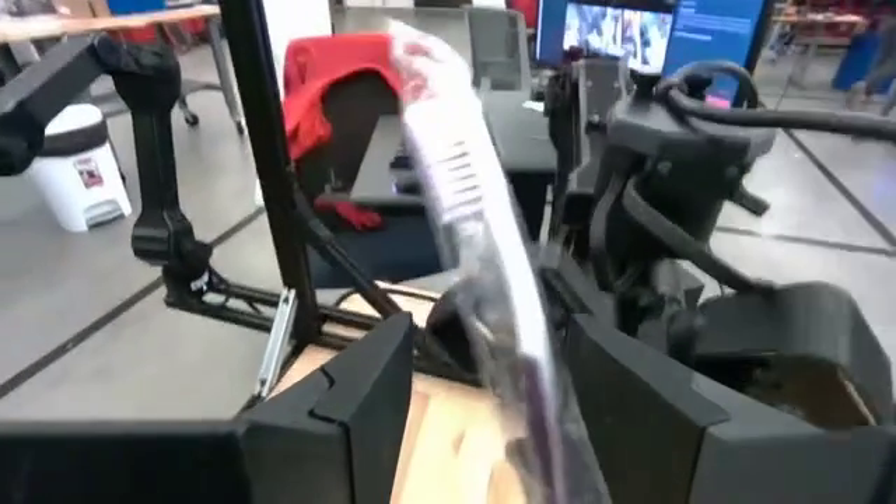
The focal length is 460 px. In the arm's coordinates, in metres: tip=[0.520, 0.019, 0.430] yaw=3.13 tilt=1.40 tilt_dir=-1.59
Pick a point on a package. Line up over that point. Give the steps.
Package: pixel (445, 132)
Where the gripper would land: (490, 342)
Offset right in the picture ≈ -0.011 m
Offset up in the picture ≈ 0.035 m
Picture right, in the arm's axes = (cos(yaw), sin(yaw)) = (cos(3.13), sin(3.13)) = (-1.000, 0.012)
Picture up, in the arm's axes = (-sin(yaw), cos(yaw)) = (-0.012, -1.000)
Move = offset right * picture right + offset up * picture up = -0.011 * (-1.000, 0.012) + 0.035 * (-0.012, -1.000) = (0.011, -0.035) m
Target = tip + move = (0.520, 0.019) + (0.011, -0.035) = (0.531, -0.016) m
Length of the move = sqrt(0.011^2 + (-0.035)^2) = 0.037 m
Lined up already (within 0.02 m)? 0.037 >= 0.02, so no
